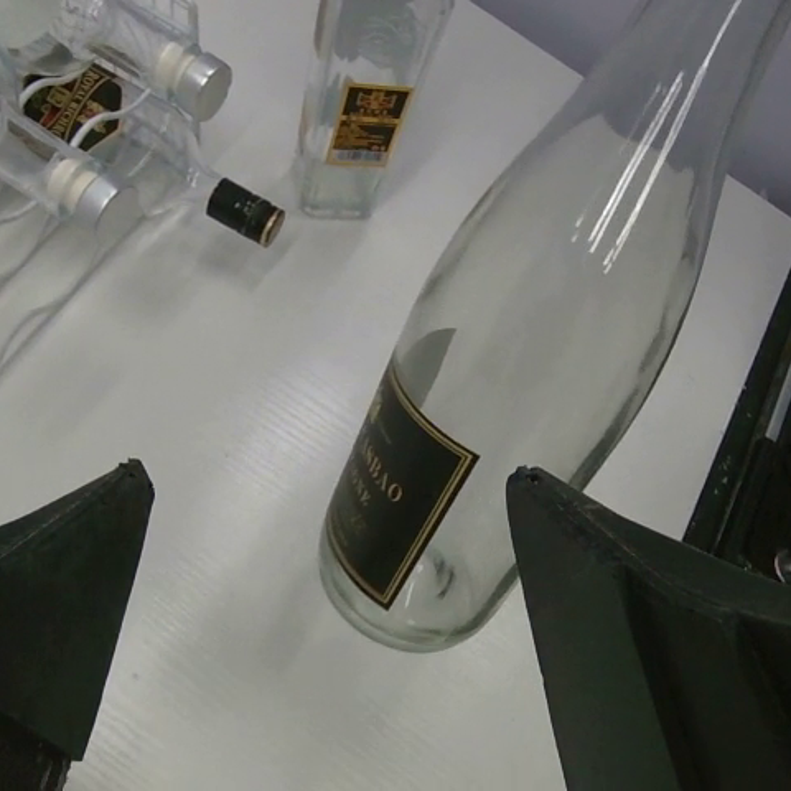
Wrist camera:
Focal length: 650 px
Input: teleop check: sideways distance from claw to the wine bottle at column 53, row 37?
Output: Left by 171 millimetres.
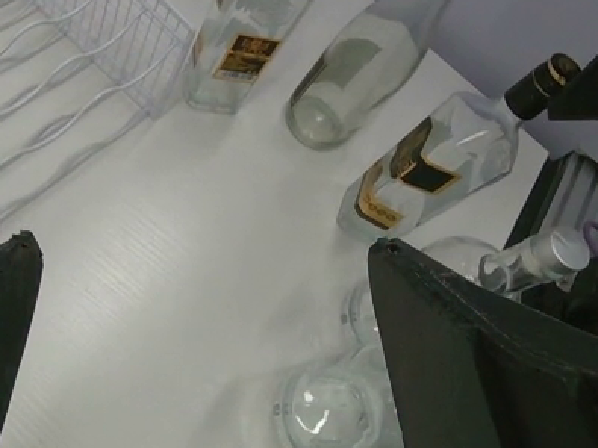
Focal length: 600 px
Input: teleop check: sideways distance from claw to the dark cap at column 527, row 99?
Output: Right by 226 millimetres.
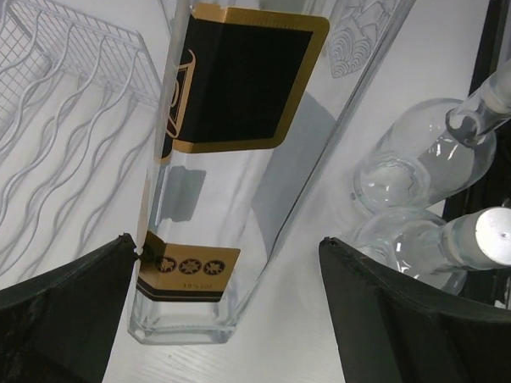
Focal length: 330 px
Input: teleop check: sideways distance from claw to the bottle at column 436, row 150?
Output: Right by 175 millimetres.
